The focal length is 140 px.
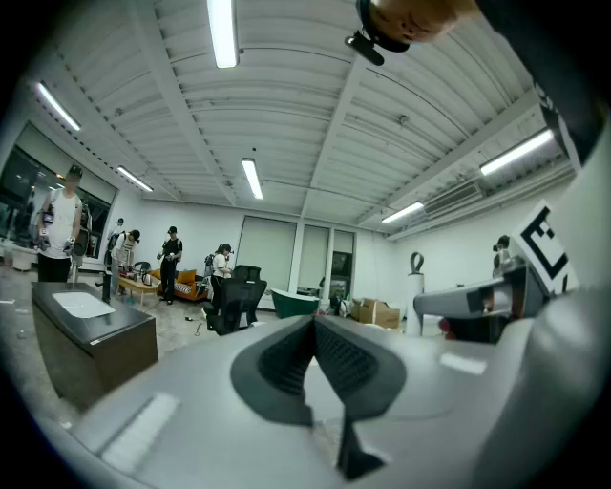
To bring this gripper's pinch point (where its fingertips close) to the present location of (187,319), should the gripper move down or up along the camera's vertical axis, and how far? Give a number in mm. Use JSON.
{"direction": "down", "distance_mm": 1231}

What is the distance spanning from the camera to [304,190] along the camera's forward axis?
2.979 meters

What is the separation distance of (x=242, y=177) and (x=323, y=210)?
2.182m

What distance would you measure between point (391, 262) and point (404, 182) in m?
2.884

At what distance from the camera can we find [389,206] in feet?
9.377

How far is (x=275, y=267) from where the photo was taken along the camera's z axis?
3.811 m

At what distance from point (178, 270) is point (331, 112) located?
15.707 feet

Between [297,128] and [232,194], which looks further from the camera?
[232,194]

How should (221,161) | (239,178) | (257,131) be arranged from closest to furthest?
1. (257,131)
2. (221,161)
3. (239,178)

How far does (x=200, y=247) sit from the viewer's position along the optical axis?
132.70 inches

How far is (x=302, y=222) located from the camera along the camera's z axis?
13.527 feet

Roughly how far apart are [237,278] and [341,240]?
3518 mm

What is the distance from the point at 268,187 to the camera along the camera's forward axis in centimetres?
296.0

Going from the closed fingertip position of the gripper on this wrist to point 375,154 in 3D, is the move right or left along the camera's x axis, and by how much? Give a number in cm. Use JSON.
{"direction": "right", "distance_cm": 95.0}

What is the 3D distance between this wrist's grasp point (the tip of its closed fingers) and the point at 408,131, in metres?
2.203

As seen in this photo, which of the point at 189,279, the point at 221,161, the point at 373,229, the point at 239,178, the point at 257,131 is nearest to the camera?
the point at 257,131

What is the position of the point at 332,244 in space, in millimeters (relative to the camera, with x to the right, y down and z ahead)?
(686, -26, 4158)

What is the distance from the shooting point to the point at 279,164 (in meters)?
2.229

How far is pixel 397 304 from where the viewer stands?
3450 mm

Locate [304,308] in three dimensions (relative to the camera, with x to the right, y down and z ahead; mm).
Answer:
(-114, 1420, 3023)

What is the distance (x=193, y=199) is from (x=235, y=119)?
3.122 metres

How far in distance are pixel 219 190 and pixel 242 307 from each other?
10.195 feet

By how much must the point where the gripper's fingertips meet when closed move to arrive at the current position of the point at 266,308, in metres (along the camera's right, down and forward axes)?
(-1.110, 1.617, 3.372)

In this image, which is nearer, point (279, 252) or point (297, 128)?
point (297, 128)

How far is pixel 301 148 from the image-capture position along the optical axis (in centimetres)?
185.1

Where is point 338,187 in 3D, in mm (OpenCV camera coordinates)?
(587, -1153, 2748)

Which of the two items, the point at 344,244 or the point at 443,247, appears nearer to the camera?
the point at 443,247
